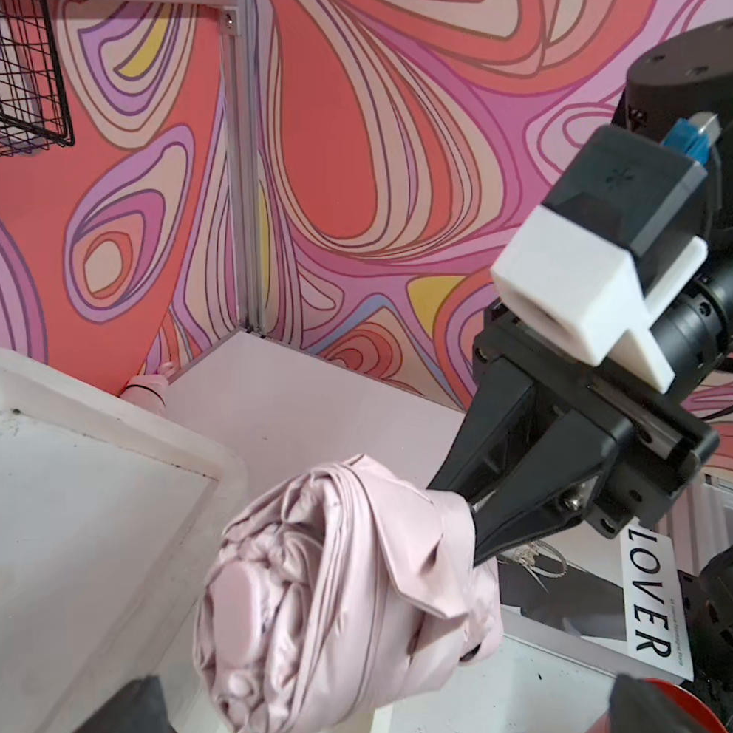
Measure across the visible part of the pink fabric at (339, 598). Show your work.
True size: about 6.9 cm
Opposite edges: (293, 477), (381, 707)
Size in the image = sqrt((381 - 293)^2 + (707 - 477)^2) = 246 px
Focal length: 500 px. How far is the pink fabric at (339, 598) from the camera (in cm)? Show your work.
Depth = focal length * true size / size in the image = 500 * 6.9 / 246 = 14.0 cm
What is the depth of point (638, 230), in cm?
12.3
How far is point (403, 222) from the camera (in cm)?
72.4
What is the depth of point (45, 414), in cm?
31.8
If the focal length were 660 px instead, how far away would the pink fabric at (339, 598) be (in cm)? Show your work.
Depth = focal length * true size / size in the image = 660 * 6.9 / 246 = 18.5 cm
